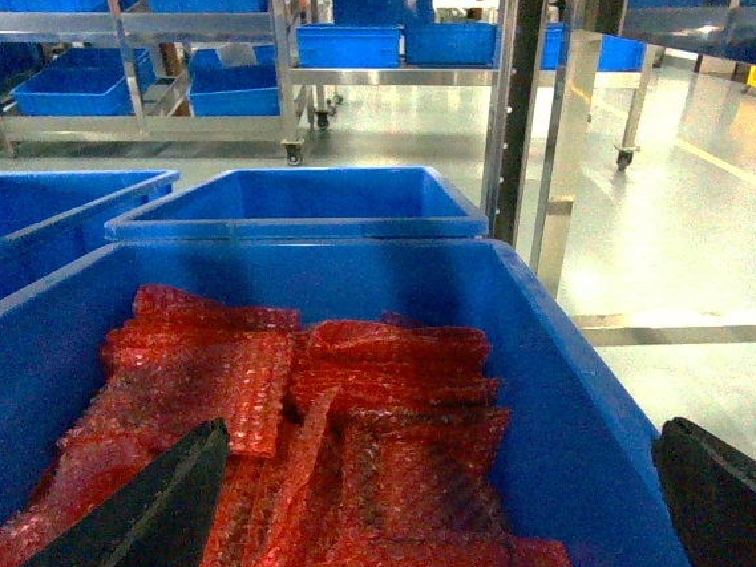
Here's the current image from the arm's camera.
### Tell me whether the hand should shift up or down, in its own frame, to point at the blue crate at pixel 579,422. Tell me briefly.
It's down in the gripper's frame.

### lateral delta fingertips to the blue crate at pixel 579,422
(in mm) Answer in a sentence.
Measured left/right from the fingertips, the blue crate at pixel 579,422 sits 77 mm to the right.

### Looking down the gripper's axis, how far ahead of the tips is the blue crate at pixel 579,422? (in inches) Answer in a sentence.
The along-axis distance from the fingertips to the blue crate at pixel 579,422 works out to 4.4 in.

